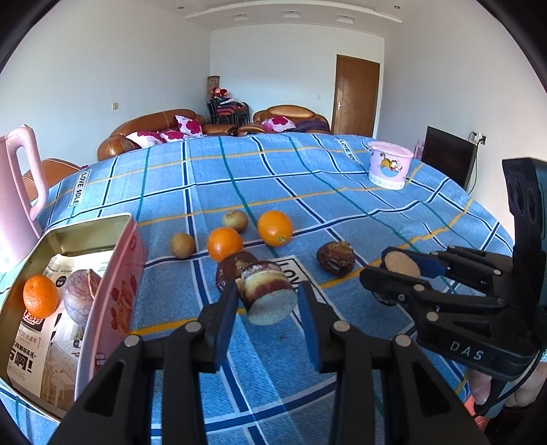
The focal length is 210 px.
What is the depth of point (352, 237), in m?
0.230
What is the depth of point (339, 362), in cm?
6.3
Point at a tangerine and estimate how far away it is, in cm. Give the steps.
Pixel: (225, 241)
Endpoints: (207, 250), (238, 234)
Size in pixels = sqrt((238 - 207)^2 + (250 - 234)^2) = 35 px
Actual size ≈ 3.2 cm
Distance = focal length * actual size / size in pixels = 210 * 3.2 / 35 = 19.2 cm
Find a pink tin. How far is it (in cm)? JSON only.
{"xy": [390, 160], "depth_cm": 34.0}
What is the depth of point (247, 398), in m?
0.097
